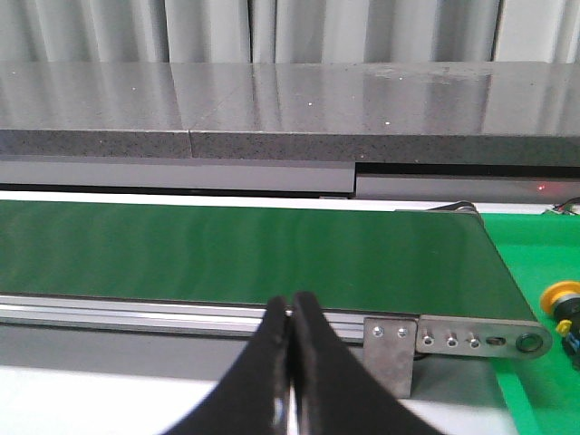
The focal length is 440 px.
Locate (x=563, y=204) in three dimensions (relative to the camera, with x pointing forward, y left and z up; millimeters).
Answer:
(546, -329, 5)

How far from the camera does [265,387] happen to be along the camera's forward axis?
74 millimetres

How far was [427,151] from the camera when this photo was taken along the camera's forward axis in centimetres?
56.7

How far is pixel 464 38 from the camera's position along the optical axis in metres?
1.098

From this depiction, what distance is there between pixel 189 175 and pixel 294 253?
1.052ft

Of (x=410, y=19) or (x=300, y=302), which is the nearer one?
(x=300, y=302)

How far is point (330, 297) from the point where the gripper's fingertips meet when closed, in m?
0.196

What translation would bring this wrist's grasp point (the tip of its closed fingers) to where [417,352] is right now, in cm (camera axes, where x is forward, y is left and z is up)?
(18.2, -8.2, -6.5)

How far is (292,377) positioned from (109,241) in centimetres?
34.0

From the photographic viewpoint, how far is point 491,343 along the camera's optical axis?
28.5 centimetres

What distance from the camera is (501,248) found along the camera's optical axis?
0.484 metres

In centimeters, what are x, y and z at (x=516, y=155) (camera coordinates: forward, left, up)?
(55.6, -27.7, 6.6)

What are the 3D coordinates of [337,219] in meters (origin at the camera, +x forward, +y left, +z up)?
(0.412, -0.041, -0.011)

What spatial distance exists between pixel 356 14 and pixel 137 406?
3.370 ft

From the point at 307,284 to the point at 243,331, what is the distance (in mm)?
57

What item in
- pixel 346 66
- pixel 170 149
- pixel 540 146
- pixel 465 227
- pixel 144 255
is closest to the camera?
pixel 144 255

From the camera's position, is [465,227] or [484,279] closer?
[484,279]

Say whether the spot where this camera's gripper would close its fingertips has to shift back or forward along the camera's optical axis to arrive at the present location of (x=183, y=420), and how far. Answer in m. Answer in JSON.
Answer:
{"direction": "back", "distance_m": 0.051}

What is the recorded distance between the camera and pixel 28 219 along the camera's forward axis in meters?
0.427

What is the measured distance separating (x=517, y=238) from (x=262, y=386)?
0.482 m

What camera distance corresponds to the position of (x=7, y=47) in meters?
1.209

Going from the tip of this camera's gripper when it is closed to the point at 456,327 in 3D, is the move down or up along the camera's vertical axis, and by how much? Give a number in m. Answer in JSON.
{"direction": "down", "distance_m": 0.044}

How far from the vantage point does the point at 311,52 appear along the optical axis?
115.2cm

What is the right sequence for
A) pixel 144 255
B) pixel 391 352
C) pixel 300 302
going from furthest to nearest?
pixel 144 255, pixel 391 352, pixel 300 302

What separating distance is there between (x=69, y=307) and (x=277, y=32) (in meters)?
0.955

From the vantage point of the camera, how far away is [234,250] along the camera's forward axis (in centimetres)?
37.1
